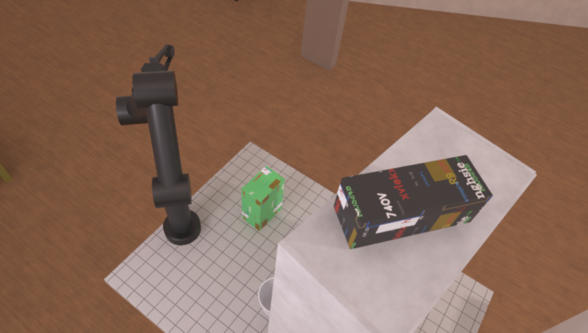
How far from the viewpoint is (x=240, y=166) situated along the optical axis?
4.318 feet

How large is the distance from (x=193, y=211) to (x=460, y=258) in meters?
0.79

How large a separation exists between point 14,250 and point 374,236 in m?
2.10

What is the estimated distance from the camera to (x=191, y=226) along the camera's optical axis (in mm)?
1137

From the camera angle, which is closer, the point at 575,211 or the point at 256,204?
the point at 256,204

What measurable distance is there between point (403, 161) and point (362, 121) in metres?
2.12

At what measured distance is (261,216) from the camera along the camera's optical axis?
112.8cm

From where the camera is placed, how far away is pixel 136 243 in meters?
2.09

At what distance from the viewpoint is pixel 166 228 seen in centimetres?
112.7

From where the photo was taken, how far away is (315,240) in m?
0.56

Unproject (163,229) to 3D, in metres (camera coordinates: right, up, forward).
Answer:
(-0.366, -0.178, 1.162)

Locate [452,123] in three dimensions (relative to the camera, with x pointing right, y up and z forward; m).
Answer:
(0.272, 0.075, 0.713)

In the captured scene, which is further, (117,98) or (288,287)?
(117,98)

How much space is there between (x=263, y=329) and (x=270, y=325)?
8.35 inches

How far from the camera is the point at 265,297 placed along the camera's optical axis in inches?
41.55

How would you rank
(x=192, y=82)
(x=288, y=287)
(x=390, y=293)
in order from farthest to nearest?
(x=192, y=82) > (x=288, y=287) > (x=390, y=293)

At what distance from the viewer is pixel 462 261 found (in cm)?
55.7

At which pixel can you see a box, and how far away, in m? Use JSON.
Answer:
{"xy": [409, 200], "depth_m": 0.522}
